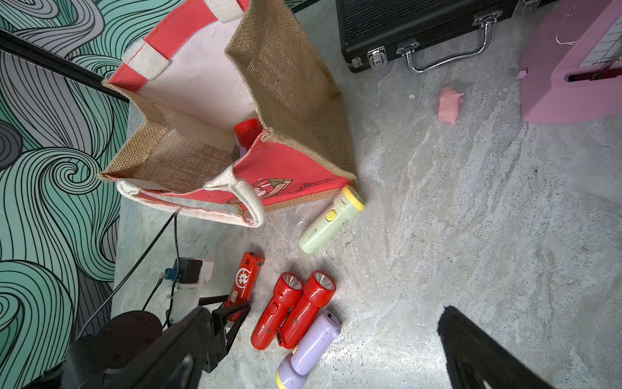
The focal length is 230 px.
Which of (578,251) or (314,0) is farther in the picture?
(314,0)

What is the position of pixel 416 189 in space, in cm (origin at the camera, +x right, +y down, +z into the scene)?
(16.1, -0.7, 34.5)

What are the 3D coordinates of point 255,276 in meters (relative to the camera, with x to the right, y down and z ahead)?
(-0.100, 0.137, 0.425)

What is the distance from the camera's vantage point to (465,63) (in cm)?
33.8

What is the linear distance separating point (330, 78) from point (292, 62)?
0.11 m

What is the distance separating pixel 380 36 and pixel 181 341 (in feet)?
1.31

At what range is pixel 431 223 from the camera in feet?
1.09

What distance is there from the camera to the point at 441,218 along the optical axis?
0.33 m

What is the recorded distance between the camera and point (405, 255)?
34.1 cm

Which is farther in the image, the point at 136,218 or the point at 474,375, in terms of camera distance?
the point at 136,218

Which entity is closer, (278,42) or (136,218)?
(278,42)

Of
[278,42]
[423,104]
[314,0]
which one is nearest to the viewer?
[278,42]

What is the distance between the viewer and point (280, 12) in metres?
0.24

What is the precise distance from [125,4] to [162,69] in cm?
36.8

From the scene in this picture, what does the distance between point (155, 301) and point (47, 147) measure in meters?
0.45

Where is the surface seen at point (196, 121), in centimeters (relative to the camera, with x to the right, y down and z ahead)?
(-18.8, -11.2, 38.5)

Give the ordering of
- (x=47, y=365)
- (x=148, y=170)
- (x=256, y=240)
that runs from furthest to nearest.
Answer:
(x=47, y=365)
(x=256, y=240)
(x=148, y=170)

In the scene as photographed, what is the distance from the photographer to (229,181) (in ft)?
0.66

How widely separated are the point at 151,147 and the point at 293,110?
17.9 centimetres

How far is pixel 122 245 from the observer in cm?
63.6

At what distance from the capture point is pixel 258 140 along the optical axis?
0.18 meters

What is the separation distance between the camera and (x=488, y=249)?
300mm

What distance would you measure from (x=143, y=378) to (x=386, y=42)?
414mm
